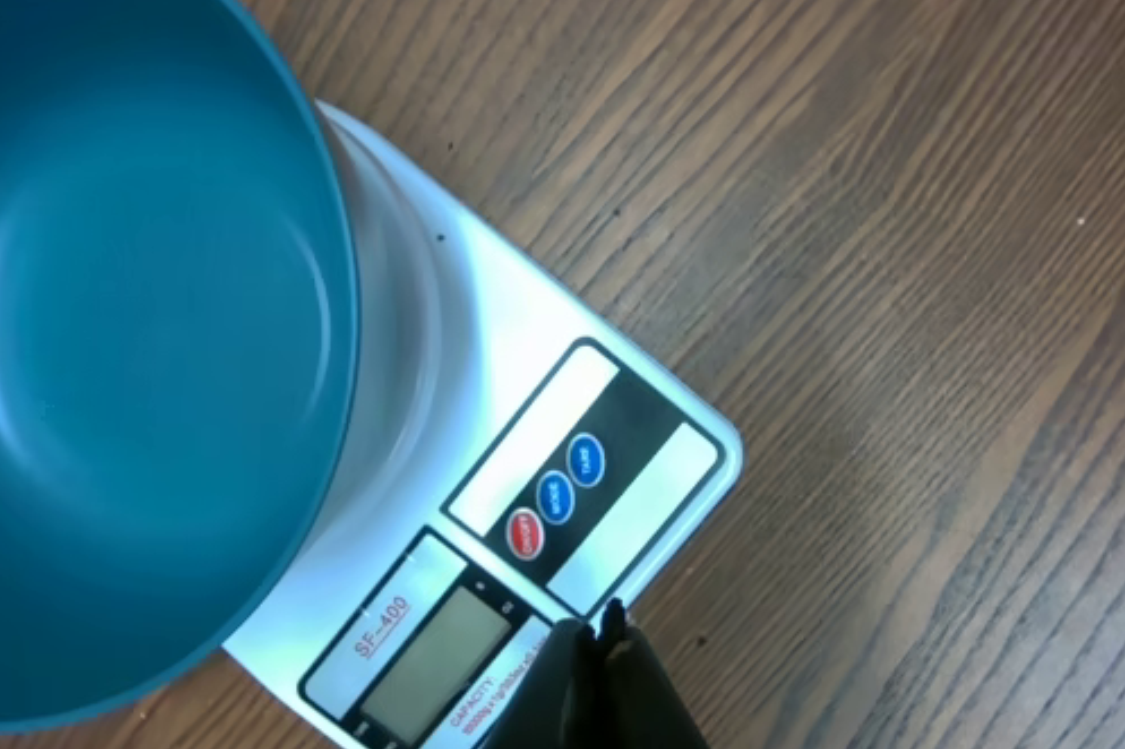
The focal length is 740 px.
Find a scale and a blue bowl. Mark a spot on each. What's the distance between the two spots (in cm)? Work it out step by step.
Scale: at (542, 462), depth ≈ 21.6 cm
Blue bowl: at (118, 272), depth ≈ 20.9 cm
Difference in the image plane ≈ 13.3 cm
Depth difference = 21.6 − 20.9 = 0.7 cm
Distance = √(difference in the image plane² + depth difference²) = √(13.3² + 0.7²) = 13.3 cm
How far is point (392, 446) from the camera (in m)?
0.210
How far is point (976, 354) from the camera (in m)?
0.222
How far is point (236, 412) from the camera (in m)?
0.208
